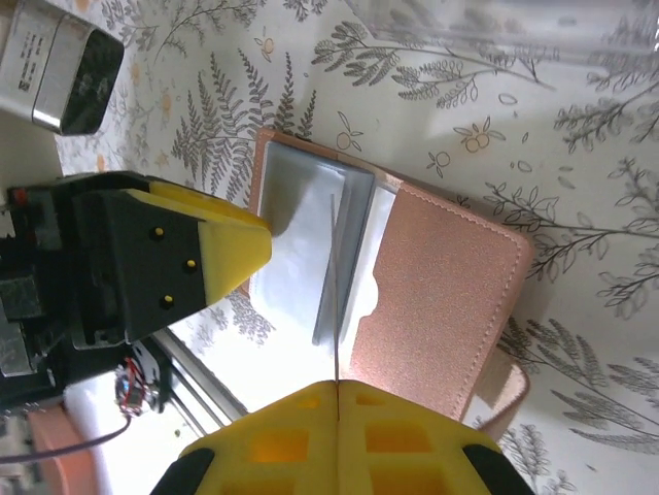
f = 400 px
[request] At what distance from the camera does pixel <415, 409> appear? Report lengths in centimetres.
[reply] It's 7.4 centimetres away.
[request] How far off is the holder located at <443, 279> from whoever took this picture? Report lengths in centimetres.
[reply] Looks like 14.7 centimetres.
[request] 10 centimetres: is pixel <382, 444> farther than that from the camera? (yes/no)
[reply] No.
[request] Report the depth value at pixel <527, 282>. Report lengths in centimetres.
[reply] Roughly 14.2 centimetres.
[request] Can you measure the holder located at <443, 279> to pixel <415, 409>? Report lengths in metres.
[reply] It comes to 0.079 metres.
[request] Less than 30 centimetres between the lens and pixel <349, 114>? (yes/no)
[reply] Yes.
